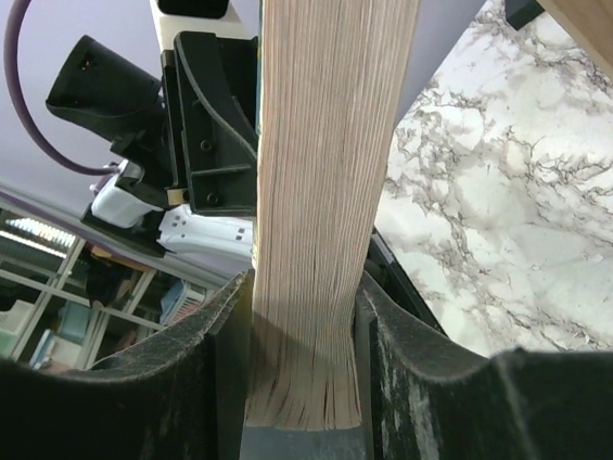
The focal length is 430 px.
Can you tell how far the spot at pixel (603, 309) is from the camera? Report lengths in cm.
I'd estimate 32.8cm.
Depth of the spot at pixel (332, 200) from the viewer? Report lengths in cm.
The depth is 11.3cm.
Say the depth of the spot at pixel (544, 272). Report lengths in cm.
Estimated at 38.6cm.
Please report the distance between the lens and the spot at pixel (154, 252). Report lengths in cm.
That's 61.4cm.
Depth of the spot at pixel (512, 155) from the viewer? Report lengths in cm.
The camera is 47.9cm from the spot at pixel (512, 155).
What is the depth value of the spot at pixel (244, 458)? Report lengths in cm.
The depth is 70.3cm.
